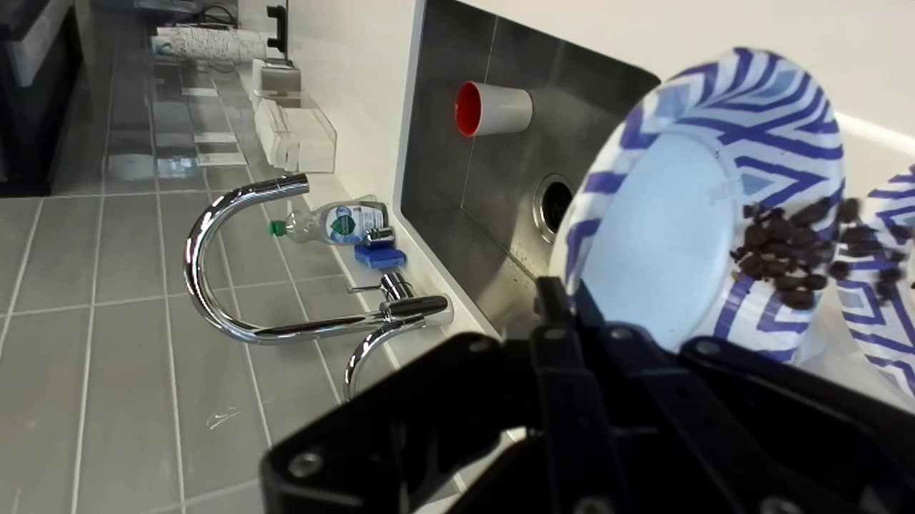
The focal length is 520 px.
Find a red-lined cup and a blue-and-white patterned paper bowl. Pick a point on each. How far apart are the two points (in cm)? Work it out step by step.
Red-lined cup: at (494, 108), depth ≈ 87.1 cm
Blue-and-white patterned paper bowl: at (725, 143), depth ≈ 18.4 cm
Gap in the image plane ≈ 21.4 cm
Depth gap = 87.1 - 18.4 = 68.7 cm
Total distance = √(gap in the image plane² + depth gap²) = √(21.4² + 68.7²) = 72.0 cm
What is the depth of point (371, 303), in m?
0.910
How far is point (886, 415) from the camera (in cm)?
9.8
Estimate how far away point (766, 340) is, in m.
0.202
